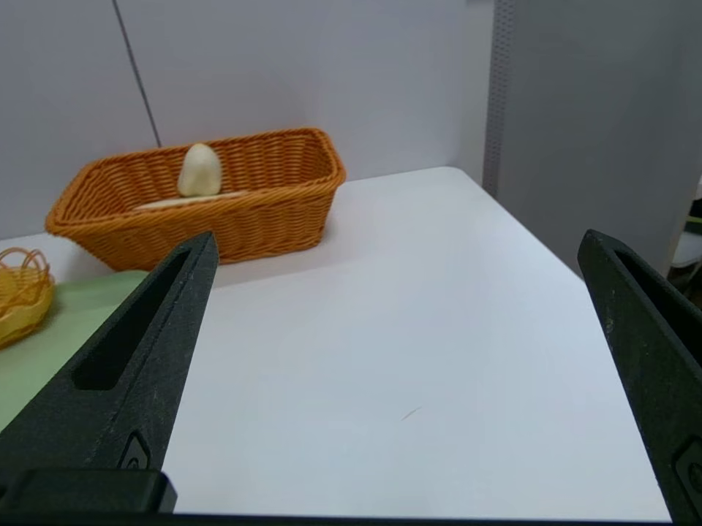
**Is the spot at pixel <624, 305> at a shallower depth than the spot at pixel <430, 448>?**
yes

**depth of the spot at pixel <325, 437>**
12.5in

**Compute the depth of the spot at pixel <330, 153> in camera coordinates.**
20.4in

**distance camera the spot at pixel <418, 235>**
20.7in

**How far off is the spot at pixel <224, 252> from whoever took this picture?**
19.6in

**What distance is there between the spot at pixel <325, 437> and the spot at pixel <418, 235>?**
10.6in

**Need depth of the spot at pixel <186, 32> from the camera.**
20.8in

**What is the true 3D distance from the spot at pixel <330, 153> to the spot at pixel <430, 448>?**
12.9in

